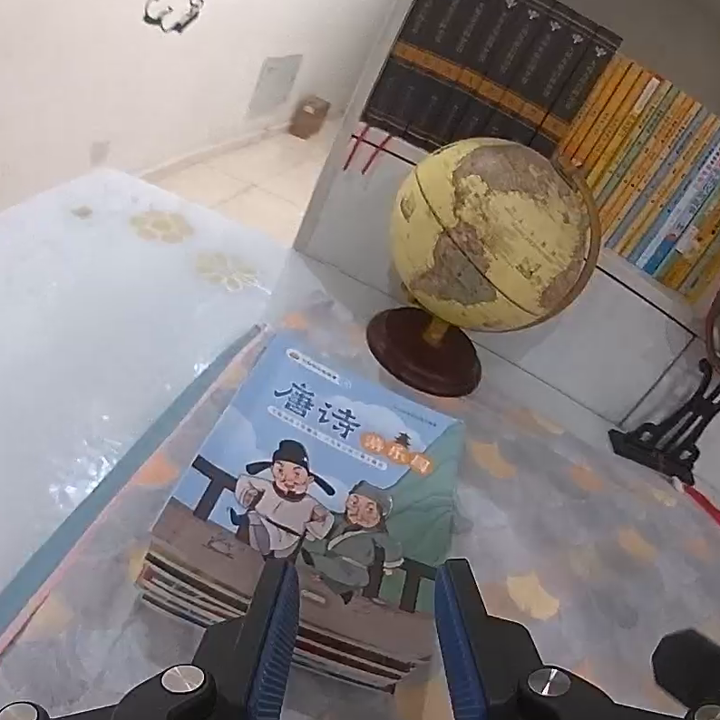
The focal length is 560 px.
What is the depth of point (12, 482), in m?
0.33
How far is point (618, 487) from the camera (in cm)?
60.4
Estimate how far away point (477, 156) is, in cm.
43.5
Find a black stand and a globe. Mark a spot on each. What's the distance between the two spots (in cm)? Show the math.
Black stand: at (676, 434), depth ≈ 65.6 cm
Globe: at (491, 240), depth ≈ 43.4 cm
Offset across the image ≈ 34.9 cm
Depth offset = 65.6 - 43.4 = 22.2 cm
Total distance = sqrt(offset across the image^2 + depth offset^2) = sqrt(34.9^2 + 22.2^2) = 41.4 cm
